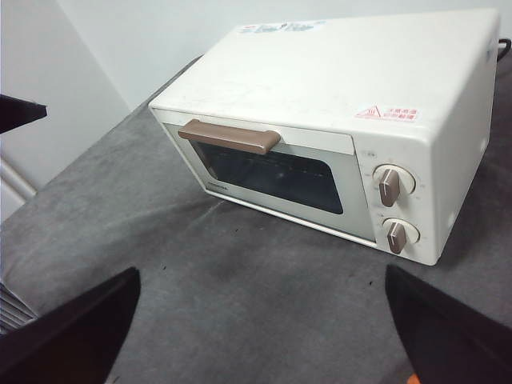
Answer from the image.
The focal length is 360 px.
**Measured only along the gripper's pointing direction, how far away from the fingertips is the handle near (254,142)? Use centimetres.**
25.6

